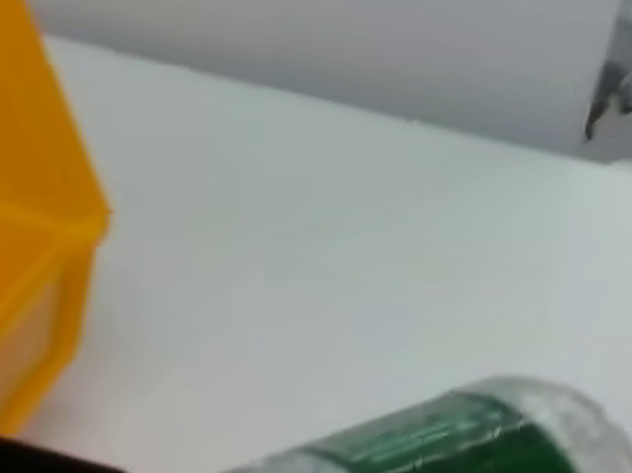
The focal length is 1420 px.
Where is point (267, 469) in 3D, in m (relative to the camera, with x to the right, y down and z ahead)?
(-0.010, 0.046, 0.284)

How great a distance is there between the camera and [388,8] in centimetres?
69.9

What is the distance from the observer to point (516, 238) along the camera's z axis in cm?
56.8

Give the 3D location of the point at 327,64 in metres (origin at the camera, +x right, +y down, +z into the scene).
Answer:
(0.006, -0.087, 0.712)

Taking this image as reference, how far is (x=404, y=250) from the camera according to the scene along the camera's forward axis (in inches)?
21.17

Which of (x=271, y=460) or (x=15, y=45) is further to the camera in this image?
(x=15, y=45)

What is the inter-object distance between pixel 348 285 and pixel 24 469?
12.81 inches

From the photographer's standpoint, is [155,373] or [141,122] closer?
[155,373]

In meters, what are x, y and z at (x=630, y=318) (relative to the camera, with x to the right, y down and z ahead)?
(0.113, 0.029, 0.520)

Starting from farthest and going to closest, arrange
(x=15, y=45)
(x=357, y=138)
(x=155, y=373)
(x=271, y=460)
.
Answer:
(x=357, y=138) > (x=155, y=373) > (x=15, y=45) > (x=271, y=460)

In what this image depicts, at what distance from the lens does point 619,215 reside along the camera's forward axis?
2.015ft

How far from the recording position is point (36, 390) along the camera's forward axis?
0.343 metres

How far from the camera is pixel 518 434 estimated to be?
0.311 metres

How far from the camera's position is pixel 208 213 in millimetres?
535

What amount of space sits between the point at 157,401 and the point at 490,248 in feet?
0.635

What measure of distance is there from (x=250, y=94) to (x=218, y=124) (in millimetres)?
51

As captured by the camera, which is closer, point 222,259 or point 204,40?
point 222,259

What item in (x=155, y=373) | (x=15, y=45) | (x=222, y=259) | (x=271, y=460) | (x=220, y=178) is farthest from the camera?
(x=220, y=178)

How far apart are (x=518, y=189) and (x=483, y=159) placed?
3.6 centimetres

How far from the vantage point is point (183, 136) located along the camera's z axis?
602mm

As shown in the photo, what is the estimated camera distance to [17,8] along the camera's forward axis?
344 mm

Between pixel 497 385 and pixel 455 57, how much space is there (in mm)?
394

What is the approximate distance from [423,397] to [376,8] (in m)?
0.309
